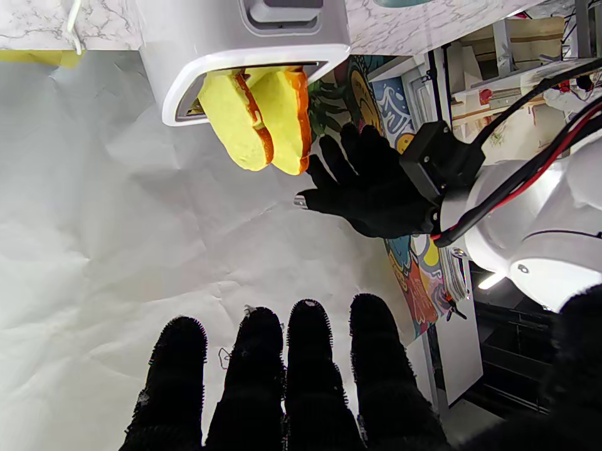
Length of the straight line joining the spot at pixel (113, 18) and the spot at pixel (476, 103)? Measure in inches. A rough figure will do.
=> They're about 103 in apart.
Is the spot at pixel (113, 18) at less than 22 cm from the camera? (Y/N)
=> N
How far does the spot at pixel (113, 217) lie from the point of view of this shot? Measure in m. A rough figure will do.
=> It's 0.84 m away.
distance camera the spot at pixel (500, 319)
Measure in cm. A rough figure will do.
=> It's roughly 345 cm from the lens.
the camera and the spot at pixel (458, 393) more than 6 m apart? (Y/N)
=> N
